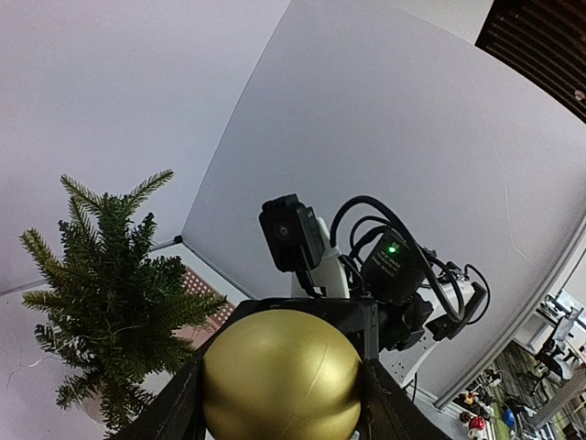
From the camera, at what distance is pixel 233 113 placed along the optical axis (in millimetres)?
916

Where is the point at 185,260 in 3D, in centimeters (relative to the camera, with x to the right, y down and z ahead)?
(-31.4, 14.6, 95.5)

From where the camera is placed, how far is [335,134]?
0.810 metres

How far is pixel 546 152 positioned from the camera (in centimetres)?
59.9

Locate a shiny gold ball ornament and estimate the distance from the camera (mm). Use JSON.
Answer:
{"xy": [282, 376], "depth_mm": 76}

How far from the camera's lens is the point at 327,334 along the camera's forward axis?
89 mm

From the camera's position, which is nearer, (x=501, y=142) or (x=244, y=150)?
(x=501, y=142)

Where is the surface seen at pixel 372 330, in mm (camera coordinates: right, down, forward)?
(57, 74, 187)

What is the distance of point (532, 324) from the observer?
11.546ft

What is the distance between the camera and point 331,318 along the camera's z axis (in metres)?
0.180

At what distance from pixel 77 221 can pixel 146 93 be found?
422 millimetres

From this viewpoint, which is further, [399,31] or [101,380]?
[399,31]

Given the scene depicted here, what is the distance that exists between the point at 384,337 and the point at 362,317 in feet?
0.514

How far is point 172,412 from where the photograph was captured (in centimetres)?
6.3

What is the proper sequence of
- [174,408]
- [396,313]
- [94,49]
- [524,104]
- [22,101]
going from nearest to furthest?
1. [174,408]
2. [396,313]
3. [22,101]
4. [94,49]
5. [524,104]

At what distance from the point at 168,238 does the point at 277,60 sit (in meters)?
0.670

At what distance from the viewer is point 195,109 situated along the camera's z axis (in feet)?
2.528

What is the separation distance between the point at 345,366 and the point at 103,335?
0.900 feet
